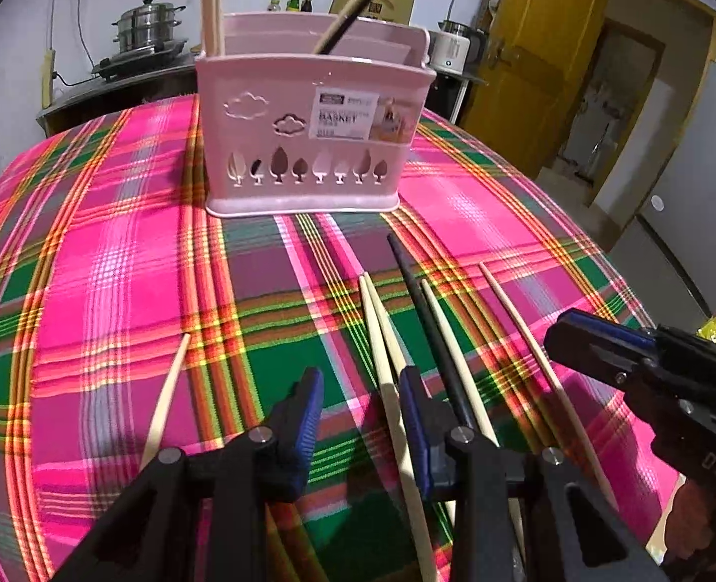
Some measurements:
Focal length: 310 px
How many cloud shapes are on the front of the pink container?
Two

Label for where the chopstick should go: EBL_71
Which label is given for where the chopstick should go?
The chopstick should go to EBL_71.

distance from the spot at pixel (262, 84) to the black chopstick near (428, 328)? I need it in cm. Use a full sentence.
The direct distance between the spot at pixel (262, 84) and the black chopstick near (428, 328) works out to 16.3 cm.

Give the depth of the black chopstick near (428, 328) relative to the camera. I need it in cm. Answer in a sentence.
The distance from the camera to the black chopstick near (428, 328) comes out to 16.2 cm.

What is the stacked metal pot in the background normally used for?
Cooking or steaming food

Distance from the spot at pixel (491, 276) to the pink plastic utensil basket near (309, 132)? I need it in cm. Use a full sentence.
The pink plastic utensil basket near (309, 132) and the spot at pixel (491, 276) are 15.1 cm apart.

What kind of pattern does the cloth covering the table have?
A colourful plaid pattern

